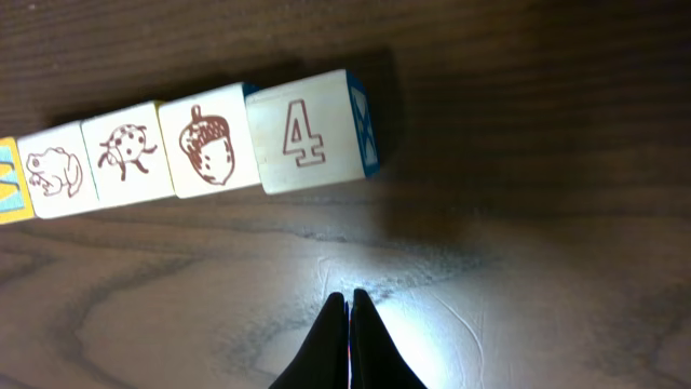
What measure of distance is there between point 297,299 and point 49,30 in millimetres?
157

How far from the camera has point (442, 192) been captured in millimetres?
119

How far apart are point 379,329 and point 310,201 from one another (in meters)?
0.068

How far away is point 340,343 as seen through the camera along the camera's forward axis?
6.8cm

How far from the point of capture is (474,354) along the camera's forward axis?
123mm

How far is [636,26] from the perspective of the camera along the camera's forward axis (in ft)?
0.327

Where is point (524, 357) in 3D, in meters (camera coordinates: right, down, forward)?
(0.063, 0.056, 0.119)

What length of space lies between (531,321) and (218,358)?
125 mm

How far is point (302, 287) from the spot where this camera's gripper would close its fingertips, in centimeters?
4.4

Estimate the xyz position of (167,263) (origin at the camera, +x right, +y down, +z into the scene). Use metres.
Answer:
(-0.075, 0.030, 0.151)

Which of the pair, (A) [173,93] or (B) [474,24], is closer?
(B) [474,24]

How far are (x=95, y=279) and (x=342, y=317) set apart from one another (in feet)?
0.471

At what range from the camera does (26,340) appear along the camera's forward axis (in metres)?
0.178

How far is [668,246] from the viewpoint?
10.5 cm

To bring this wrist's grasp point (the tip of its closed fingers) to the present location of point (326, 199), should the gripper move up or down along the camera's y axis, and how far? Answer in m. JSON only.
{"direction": "up", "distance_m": 0.033}

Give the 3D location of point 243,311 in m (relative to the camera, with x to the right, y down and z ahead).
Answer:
(-0.041, 0.049, 0.144)

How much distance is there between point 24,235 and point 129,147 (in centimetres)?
11.1

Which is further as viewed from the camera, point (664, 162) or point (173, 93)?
point (173, 93)

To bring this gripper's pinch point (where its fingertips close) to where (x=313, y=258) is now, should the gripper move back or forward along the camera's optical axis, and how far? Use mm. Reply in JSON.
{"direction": "forward", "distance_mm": 39}

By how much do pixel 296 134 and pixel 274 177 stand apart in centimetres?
1.4

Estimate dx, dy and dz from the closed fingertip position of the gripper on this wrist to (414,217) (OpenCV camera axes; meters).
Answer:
(0.025, -0.026, 0.028)

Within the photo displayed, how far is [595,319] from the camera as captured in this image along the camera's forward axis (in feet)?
0.369

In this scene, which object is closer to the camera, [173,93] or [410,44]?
[410,44]

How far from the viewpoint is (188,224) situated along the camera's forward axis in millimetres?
145

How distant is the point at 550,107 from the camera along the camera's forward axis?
10.8 cm
